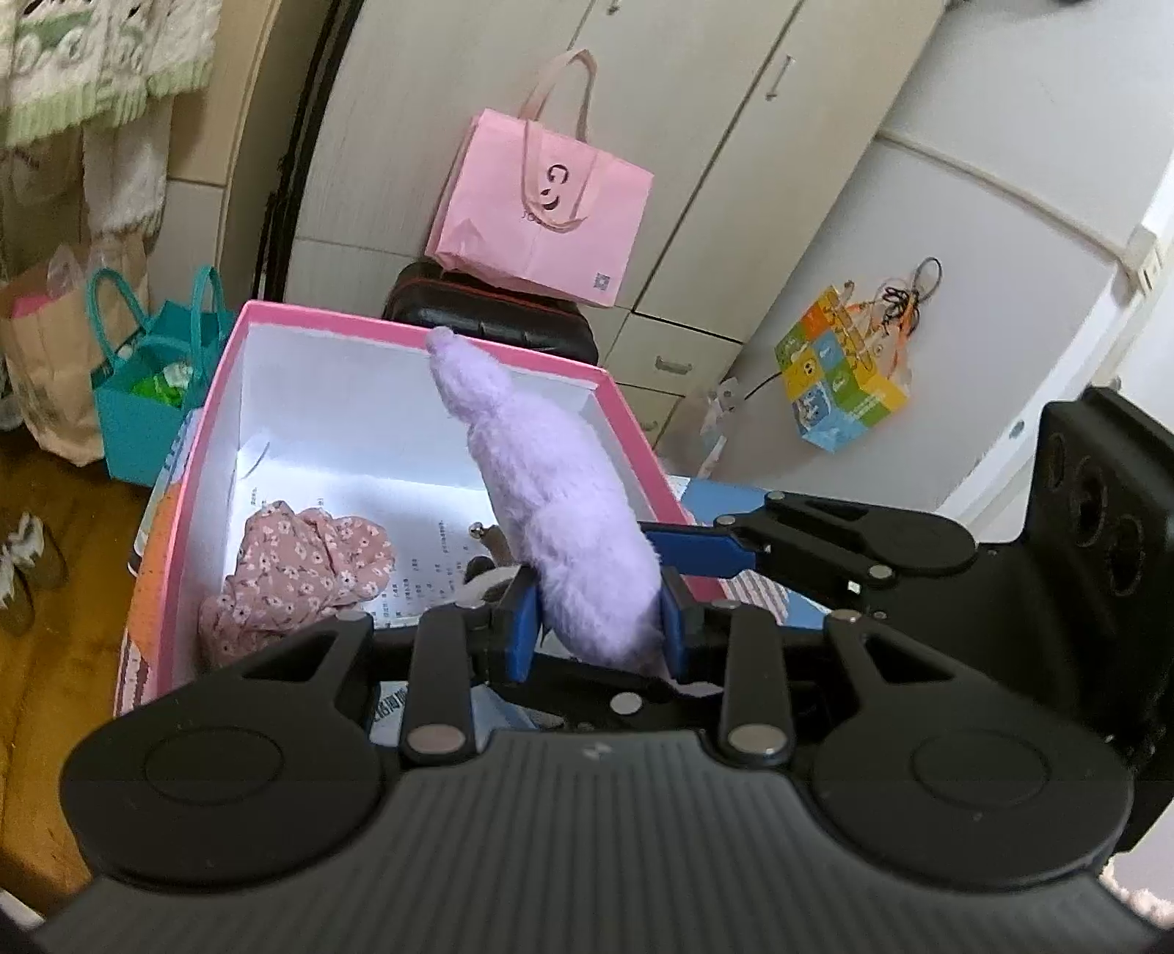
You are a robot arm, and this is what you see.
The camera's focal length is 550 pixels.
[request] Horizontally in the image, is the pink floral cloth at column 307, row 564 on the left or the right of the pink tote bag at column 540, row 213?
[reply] left
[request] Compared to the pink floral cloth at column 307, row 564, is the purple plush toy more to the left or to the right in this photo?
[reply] right
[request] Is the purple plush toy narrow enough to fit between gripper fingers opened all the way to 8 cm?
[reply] yes
